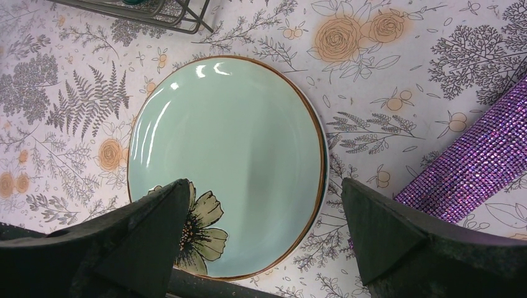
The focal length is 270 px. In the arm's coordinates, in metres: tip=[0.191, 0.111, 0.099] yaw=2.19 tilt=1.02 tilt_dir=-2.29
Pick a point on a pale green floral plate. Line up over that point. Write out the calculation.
Pale green floral plate: at (227, 133)
Going straight down, the gripper lands at: (300, 182)
Error right in the image ~ -0.071 m
Error up in the image ~ 0.045 m
Image right, in the arm's axes = (cos(yaw), sin(yaw)) = (cos(2.19), sin(2.19)) = (-0.580, 0.814)
Image up, in the arm's axes = (-sin(yaw), cos(yaw)) = (-0.814, -0.580)
Move = error right * image right + error up * image up = -0.071 * (-0.580, 0.814) + 0.045 * (-0.814, -0.580) = (0.005, -0.084) m
Goal = tip + move = (0.191, 0.111) + (0.005, -0.084) = (0.196, 0.027) m
Distance to move = sqrt(0.005**2 + (-0.084)**2) = 0.084 m
Lined up to begin with (within 0.02 m)? 0.084 >= 0.02, so no
